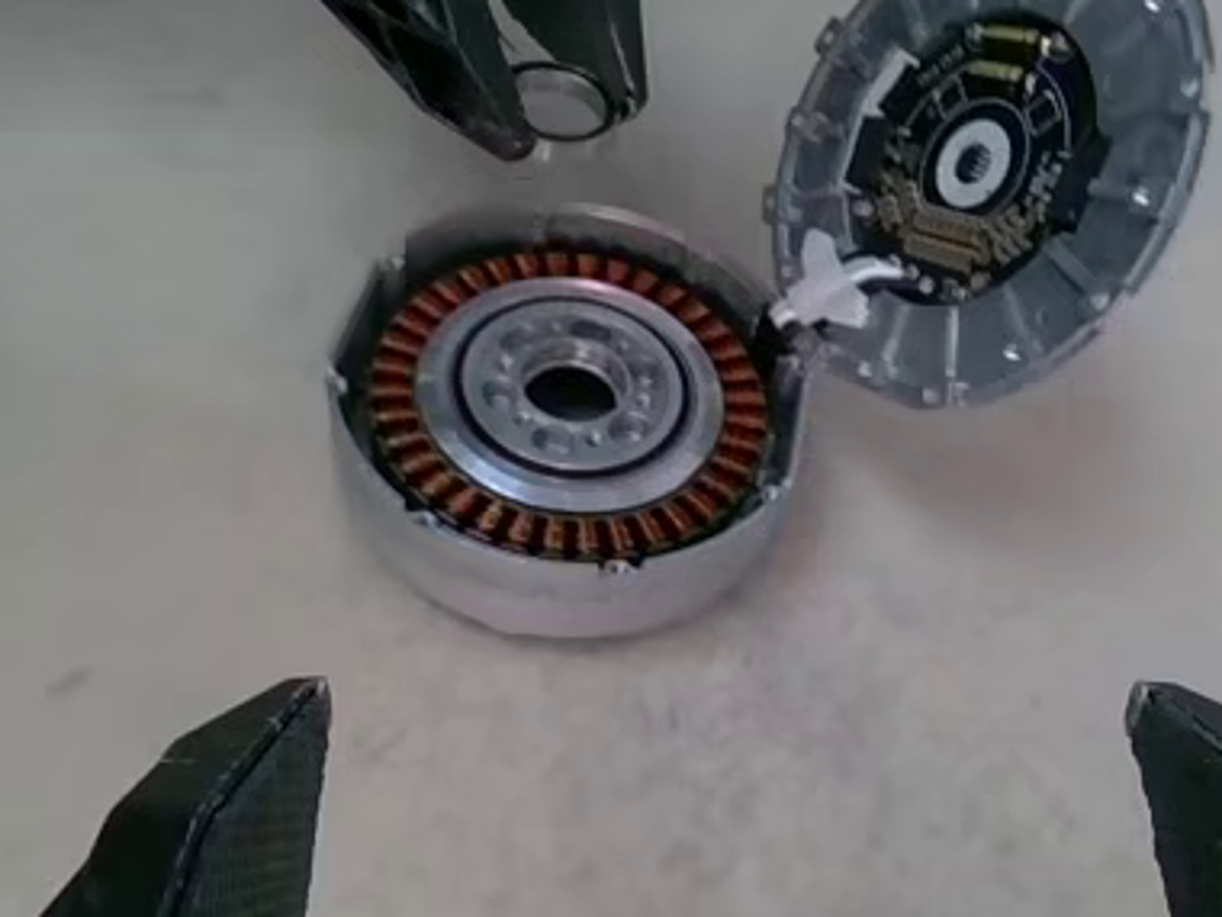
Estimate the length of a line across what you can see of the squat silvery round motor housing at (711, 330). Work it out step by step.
True size ≈ 15.5 cm
Edges: (368, 536), (1207, 34)
Apparent size = √((1207 - 368)² + (536 - 34)²) = 978 px
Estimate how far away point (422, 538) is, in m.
0.217
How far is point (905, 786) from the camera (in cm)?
22.1
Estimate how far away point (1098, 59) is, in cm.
19.7
